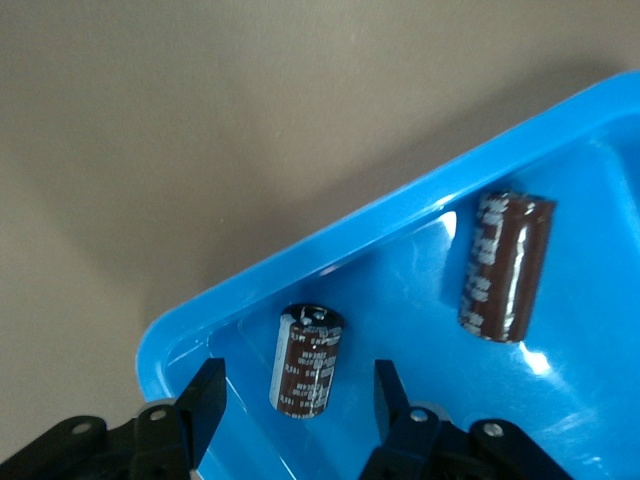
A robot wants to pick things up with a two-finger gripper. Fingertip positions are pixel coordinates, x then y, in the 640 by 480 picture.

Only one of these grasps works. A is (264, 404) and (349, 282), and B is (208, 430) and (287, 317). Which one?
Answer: A

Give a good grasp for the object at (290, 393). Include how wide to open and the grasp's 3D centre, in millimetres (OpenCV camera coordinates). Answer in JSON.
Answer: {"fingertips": [[258, 339], [358, 359]], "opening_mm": 51, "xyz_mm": [-8, 53, 194]}

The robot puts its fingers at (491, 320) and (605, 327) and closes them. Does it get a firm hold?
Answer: No

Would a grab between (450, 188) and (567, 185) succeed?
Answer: No

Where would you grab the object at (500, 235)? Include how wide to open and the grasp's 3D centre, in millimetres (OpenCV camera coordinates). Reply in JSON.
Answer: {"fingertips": [[440, 254], [550, 263]], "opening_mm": 50, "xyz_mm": [79, 7, 177]}

